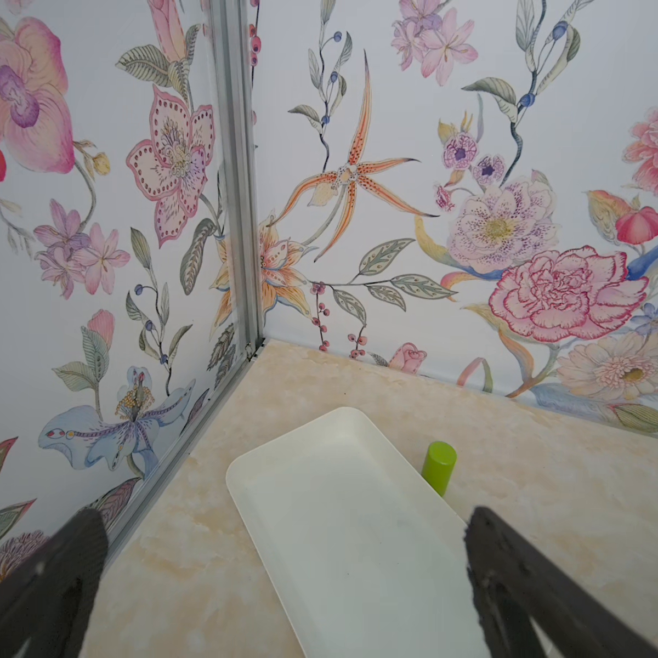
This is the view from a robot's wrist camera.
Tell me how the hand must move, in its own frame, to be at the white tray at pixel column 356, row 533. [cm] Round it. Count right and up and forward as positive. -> [+7, -28, +19]
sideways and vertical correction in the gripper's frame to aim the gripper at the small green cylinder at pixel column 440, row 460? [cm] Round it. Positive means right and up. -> [+16, -21]
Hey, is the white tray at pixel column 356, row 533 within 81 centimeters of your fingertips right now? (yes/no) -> yes
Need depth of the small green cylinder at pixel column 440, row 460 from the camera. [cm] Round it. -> 39
